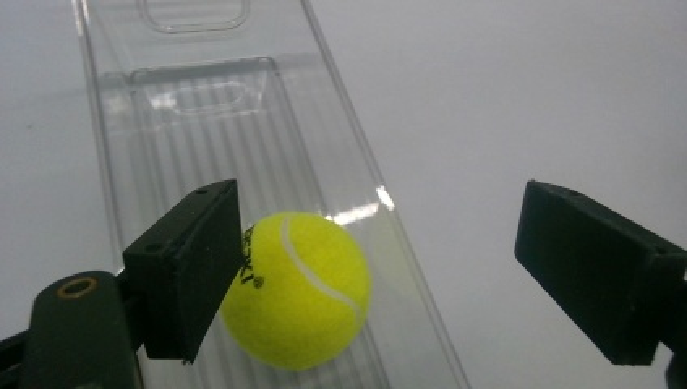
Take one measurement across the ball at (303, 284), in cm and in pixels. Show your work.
True span: about 6.6 cm
Endpoints: (274, 364), (328, 218)
Span in the image = sqrt((328 - 274)^2 + (364 - 218)^2) = 156 px
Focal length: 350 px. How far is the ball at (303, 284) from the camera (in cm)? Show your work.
Distance from the camera = focal length * true span / span in the image = 350 * 6.6 / 156 = 14.8 cm
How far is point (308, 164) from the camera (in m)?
0.228
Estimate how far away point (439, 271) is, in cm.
22.1
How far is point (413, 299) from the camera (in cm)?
21.0
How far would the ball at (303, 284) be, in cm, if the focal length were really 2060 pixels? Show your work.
Distance from the camera = focal length * true span / span in the image = 2060 * 6.6 / 156 = 87.2 cm
